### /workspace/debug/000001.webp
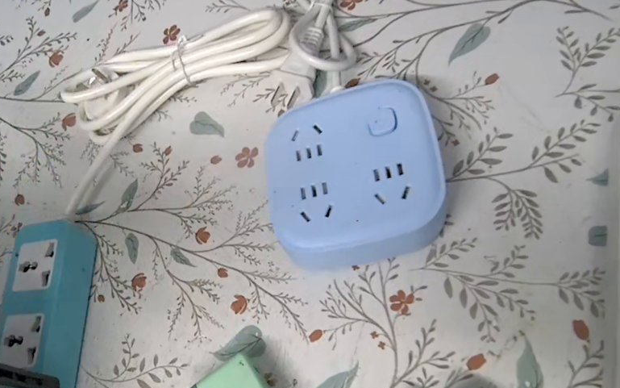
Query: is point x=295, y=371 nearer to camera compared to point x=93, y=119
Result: Yes.
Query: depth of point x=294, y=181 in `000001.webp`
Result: About 329 mm.
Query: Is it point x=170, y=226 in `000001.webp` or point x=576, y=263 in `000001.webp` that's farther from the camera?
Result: Point x=170, y=226 in `000001.webp`.
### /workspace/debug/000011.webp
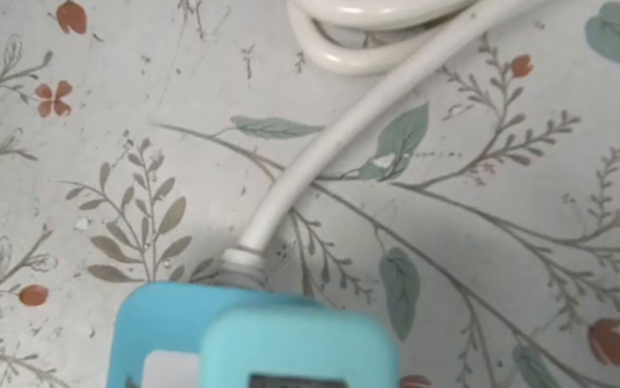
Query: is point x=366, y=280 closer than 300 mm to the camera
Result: Yes.
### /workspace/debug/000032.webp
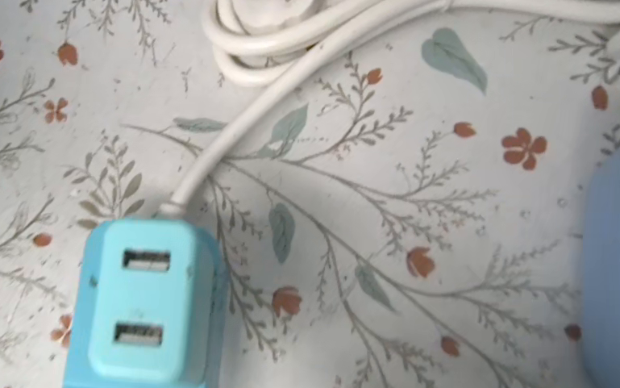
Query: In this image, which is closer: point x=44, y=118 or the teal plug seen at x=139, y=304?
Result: The teal plug seen at x=139, y=304.
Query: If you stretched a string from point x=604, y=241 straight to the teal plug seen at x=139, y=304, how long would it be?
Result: About 161 mm.
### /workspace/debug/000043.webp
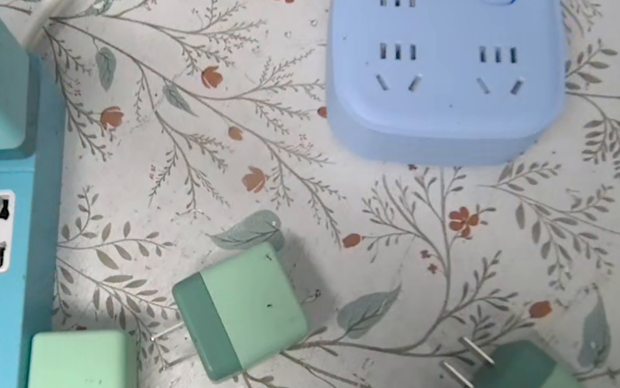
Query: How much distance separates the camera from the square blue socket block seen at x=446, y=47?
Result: About 258 mm.
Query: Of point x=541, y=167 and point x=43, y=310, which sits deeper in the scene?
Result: Point x=541, y=167.
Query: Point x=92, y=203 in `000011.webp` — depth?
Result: About 148 mm.
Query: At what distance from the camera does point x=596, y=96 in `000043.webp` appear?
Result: About 292 mm.
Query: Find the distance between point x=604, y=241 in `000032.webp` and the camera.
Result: About 206 mm.
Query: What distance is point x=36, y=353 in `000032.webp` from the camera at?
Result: About 196 mm.
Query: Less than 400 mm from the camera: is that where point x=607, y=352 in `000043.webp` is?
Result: Yes.
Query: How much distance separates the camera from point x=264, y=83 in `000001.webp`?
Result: About 409 mm.
